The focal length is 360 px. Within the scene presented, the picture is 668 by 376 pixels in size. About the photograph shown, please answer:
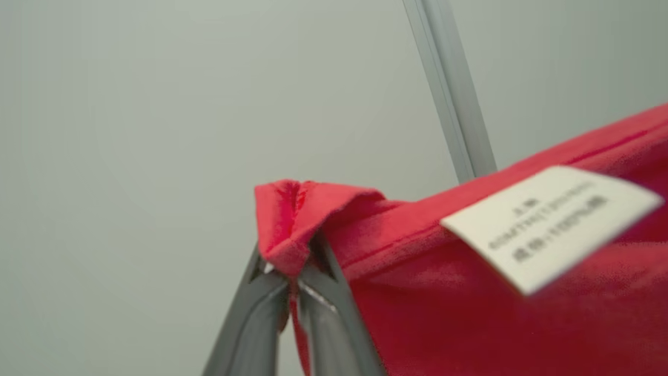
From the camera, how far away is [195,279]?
51.5 cm

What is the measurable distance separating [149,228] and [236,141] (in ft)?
0.582

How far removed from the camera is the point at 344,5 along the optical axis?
543mm

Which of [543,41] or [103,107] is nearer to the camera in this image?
[103,107]

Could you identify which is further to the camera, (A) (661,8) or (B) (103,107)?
(A) (661,8)

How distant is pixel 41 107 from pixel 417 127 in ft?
1.780

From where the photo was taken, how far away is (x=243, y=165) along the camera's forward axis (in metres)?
0.524

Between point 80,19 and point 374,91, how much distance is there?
427 mm

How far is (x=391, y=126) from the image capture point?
1.877ft

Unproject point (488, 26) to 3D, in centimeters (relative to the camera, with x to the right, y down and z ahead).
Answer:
(23.3, -24.4, 57.4)

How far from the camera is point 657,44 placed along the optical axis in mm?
578

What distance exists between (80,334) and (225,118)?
1.252ft

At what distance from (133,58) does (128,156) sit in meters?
0.137

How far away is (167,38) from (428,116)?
0.403m

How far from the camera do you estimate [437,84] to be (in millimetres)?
582

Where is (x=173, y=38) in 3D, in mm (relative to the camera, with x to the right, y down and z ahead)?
(-224, -209, 491)

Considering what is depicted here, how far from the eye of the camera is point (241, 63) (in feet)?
1.687

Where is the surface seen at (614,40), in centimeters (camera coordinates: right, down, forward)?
(42.3, -22.3, 57.8)

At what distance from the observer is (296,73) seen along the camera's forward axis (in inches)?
21.00

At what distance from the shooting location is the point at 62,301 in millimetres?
474
